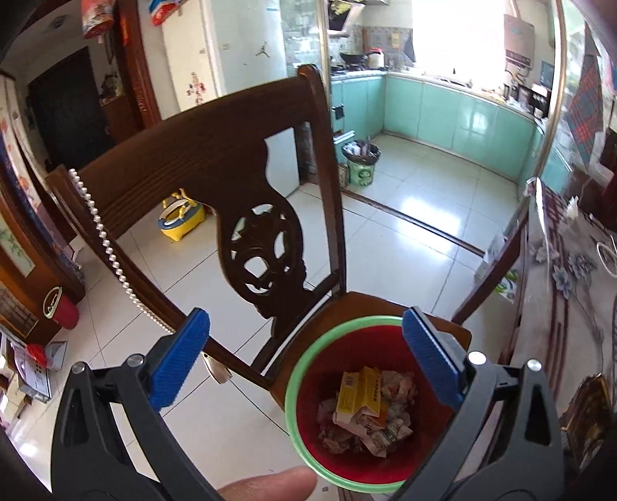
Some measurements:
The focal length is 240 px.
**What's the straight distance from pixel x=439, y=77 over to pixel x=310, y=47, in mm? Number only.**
1791

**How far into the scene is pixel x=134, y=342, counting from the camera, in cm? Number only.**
94.0

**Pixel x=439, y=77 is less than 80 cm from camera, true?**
No

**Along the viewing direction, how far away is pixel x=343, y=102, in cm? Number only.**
170.7

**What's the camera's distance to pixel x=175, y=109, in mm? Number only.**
1232

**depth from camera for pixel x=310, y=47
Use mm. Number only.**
1070

